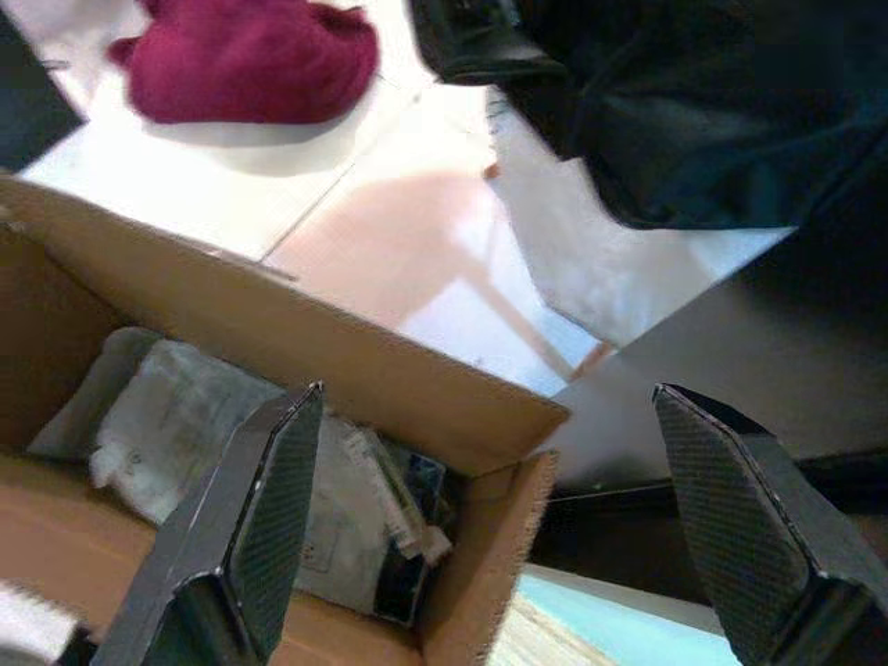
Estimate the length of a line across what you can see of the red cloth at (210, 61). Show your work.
Actual size ≈ 41.0 cm
Edges: (115, 61), (378, 61)
Apparent size = 378 - 115 = 263 px
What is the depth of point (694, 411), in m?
0.098
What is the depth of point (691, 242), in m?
0.429
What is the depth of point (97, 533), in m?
0.402
